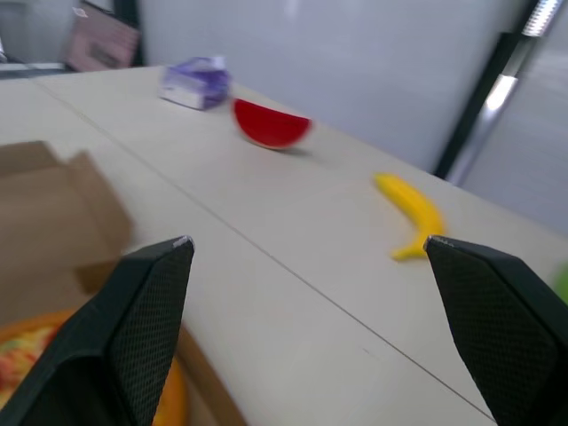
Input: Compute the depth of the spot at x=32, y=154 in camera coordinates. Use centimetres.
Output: about 43.3 cm
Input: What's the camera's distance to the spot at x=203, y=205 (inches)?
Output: about 17.1 in
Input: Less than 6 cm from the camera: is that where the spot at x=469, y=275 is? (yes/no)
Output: no
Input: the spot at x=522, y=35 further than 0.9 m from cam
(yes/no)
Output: no
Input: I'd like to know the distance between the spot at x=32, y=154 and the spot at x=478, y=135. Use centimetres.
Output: about 82.1 cm
